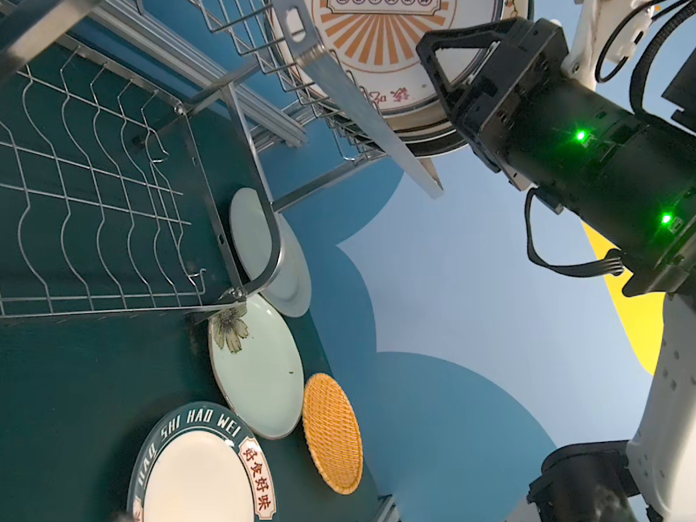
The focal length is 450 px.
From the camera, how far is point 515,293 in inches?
30.72

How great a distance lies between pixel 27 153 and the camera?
0.42 meters

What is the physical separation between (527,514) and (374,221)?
0.54 m

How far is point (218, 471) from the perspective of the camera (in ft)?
1.57

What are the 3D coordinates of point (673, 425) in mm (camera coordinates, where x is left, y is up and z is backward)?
(-228, -108, -301)

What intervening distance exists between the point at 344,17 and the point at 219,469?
425 millimetres

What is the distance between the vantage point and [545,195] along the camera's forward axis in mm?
248

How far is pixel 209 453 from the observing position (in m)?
0.48

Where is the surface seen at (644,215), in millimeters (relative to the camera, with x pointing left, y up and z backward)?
(-144, 21, -209)

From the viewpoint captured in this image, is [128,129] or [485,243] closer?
[128,129]

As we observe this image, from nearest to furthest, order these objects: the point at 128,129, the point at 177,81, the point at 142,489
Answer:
1. the point at 142,489
2. the point at 128,129
3. the point at 177,81

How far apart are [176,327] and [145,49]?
312 mm

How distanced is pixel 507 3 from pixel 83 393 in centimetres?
45.1

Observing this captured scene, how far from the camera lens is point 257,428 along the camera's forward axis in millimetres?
550

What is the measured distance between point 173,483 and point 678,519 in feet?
1.41

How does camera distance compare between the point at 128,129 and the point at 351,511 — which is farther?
the point at 351,511

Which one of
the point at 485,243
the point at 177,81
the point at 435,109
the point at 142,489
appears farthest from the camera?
the point at 485,243

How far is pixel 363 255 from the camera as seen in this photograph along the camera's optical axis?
2.845 feet

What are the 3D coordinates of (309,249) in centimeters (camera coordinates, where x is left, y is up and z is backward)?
(7.5, 2.0, -90.0)

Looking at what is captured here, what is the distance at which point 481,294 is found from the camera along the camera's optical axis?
0.80 meters

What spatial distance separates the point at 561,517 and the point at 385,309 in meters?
0.50

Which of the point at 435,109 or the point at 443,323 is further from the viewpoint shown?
the point at 443,323

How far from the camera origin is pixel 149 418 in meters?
0.43
